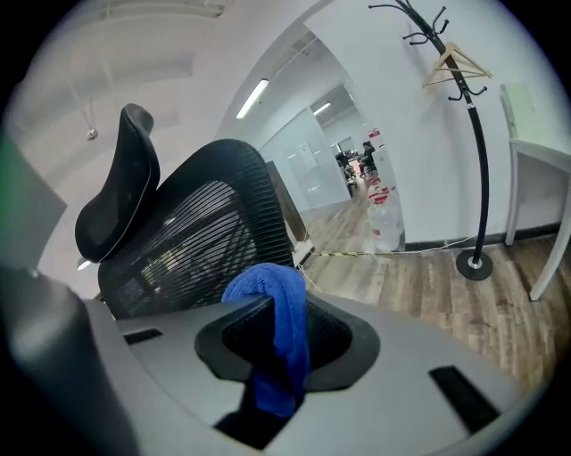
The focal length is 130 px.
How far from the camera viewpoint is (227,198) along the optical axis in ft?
0.449

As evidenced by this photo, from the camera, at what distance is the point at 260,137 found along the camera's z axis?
345.8 cm

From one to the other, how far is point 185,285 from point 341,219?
7.752ft

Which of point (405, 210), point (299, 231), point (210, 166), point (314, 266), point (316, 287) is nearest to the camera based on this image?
point (210, 166)

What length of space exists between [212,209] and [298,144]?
3.578 m

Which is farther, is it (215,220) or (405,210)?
(405,210)

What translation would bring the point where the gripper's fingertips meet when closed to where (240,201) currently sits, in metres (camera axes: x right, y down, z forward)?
(-0.043, -0.080, 0.027)

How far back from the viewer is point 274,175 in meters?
1.646

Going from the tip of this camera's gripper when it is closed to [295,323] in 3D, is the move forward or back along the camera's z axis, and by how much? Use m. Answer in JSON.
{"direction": "back", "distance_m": 0.025}

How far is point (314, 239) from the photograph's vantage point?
2085 mm

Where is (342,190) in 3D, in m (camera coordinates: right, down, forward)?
(1.257, -0.876, 2.999)

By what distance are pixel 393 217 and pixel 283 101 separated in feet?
11.292

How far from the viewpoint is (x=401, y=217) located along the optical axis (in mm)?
1016

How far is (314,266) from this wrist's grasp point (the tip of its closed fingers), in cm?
146.6

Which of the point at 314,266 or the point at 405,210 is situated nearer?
the point at 405,210

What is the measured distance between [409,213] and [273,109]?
3.552m

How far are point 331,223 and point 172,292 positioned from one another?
2353mm

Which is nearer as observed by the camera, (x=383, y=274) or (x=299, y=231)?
(x=383, y=274)

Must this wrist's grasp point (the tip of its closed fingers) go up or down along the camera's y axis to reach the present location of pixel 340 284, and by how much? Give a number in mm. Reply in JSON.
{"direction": "down", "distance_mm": 450}

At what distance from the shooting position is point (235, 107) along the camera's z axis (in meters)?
1.362

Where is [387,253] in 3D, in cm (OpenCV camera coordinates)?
(93.5, 24.7, 110.1)

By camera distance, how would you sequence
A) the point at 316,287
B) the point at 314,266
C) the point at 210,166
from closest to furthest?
1. the point at 210,166
2. the point at 316,287
3. the point at 314,266

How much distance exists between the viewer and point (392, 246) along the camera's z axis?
1076 millimetres

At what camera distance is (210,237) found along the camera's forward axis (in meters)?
0.145

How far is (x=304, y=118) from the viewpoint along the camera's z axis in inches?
102.15

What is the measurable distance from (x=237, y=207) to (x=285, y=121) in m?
3.757

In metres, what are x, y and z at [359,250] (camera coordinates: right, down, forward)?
(0.764, 0.252, 1.341)
